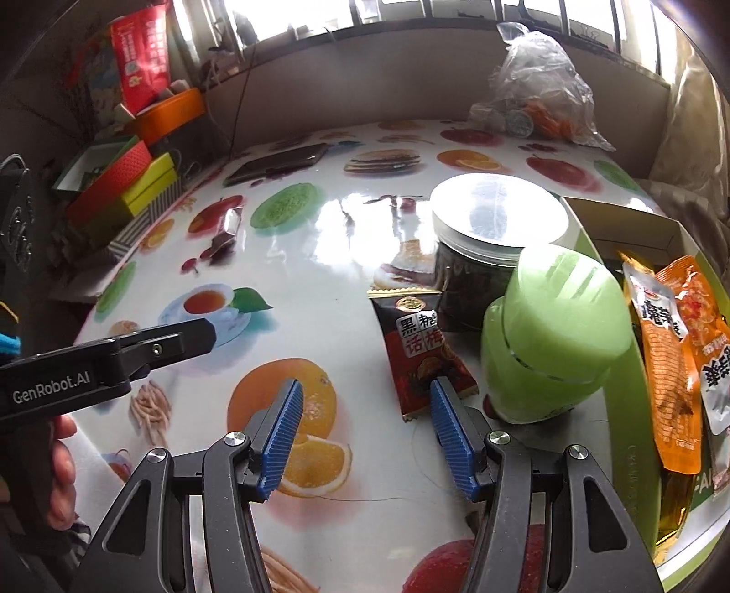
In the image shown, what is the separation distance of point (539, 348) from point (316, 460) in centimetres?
10.5

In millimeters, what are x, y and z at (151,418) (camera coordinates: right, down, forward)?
(-148, 75, 144)

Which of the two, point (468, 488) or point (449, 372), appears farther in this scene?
point (449, 372)

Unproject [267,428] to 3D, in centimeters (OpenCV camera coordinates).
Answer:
(-3.2, 3.9, 8.3)

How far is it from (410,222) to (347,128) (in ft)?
1.211

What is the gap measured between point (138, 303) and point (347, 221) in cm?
23.8

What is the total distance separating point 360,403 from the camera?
0.131 metres

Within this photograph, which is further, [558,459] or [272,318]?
[272,318]

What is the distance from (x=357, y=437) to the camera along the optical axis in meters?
0.121

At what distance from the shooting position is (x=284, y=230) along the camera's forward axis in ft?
0.801

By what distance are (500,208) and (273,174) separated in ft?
1.122

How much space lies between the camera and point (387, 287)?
0.574 ft

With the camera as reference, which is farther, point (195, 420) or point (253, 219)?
point (253, 219)

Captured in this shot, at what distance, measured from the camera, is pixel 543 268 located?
0.260 ft

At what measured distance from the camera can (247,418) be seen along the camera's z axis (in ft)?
0.444

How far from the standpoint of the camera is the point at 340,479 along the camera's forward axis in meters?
0.109

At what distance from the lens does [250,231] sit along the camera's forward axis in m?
0.258
